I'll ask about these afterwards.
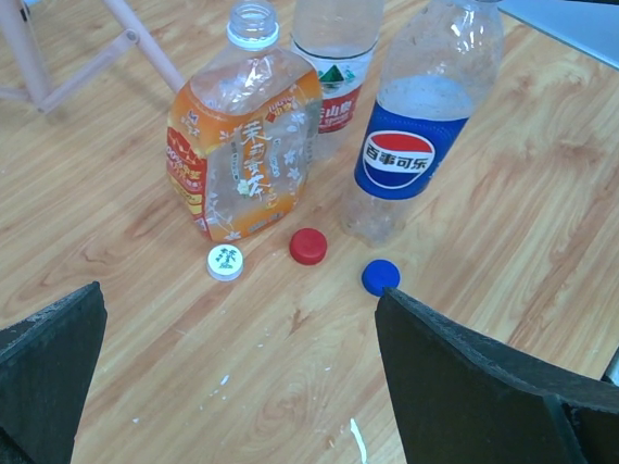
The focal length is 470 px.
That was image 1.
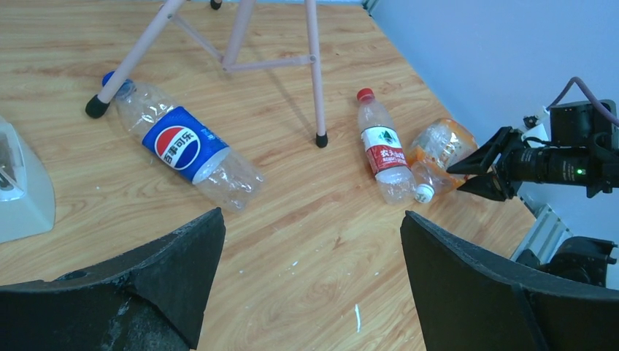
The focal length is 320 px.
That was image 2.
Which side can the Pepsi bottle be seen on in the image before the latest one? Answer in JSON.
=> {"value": "right"}
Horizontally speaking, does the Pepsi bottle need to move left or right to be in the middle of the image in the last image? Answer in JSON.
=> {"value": "right"}
